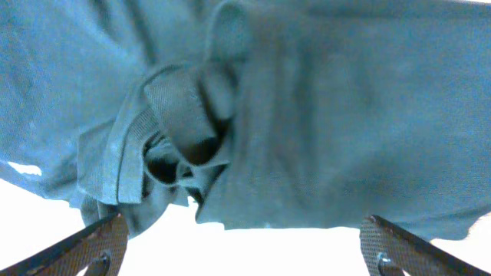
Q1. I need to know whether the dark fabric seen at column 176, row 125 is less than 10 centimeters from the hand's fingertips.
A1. yes

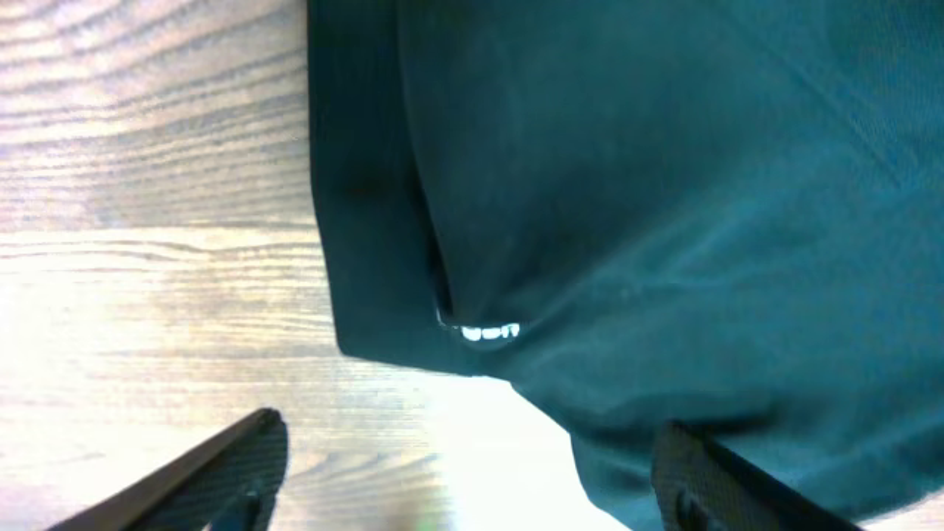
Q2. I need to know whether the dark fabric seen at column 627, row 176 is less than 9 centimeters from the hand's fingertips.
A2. no

